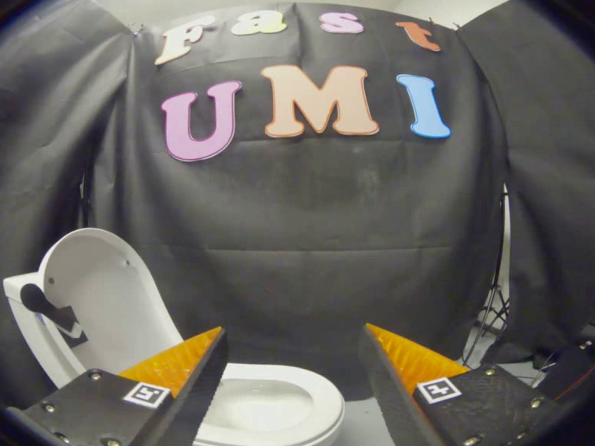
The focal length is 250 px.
the point at (450, 241) to the black cloth wall at (296, 217) straight line (inches): 19.6
lens-to-black cloth wall at (296, 217) distance (inches): 29.2
distance the point at (351, 374) to the point at (355, 69) (inches): 48.5
the point at (355, 69) depth from viewpoint (inches): 28.2
distance from camera to the point at (193, 181) (inches): 30.7
